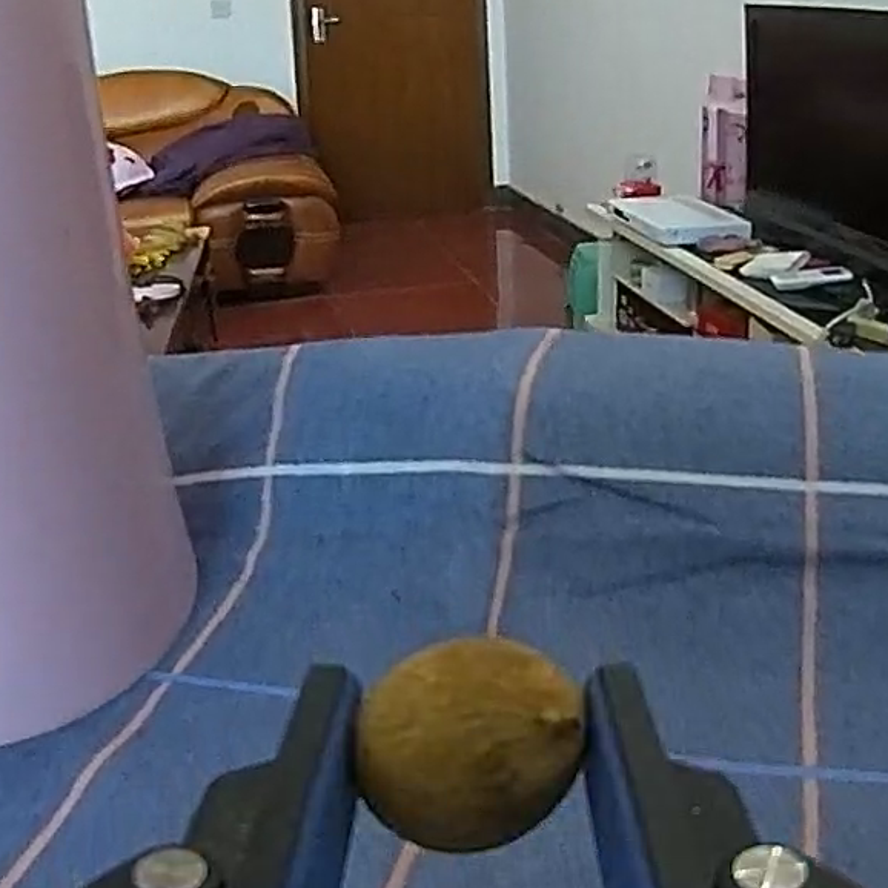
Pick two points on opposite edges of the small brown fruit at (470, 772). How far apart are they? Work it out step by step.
Physical span ≈ 2.6 cm
Edges: (470, 636), (470, 853)
Span in pixels = 853 − 636 = 217 px
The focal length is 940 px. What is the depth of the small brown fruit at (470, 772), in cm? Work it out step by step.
Distance from the camera = focal length × physical span / span in pixels = 940 × 2.6 / 217 = 11.3 cm
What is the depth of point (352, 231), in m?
4.013
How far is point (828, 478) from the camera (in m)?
0.266
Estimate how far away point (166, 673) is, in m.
0.264
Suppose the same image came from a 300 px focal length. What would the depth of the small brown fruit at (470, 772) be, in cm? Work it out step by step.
Distance from the camera = focal length × physical span / span in pixels = 300 × 2.6 / 217 = 3.6 cm
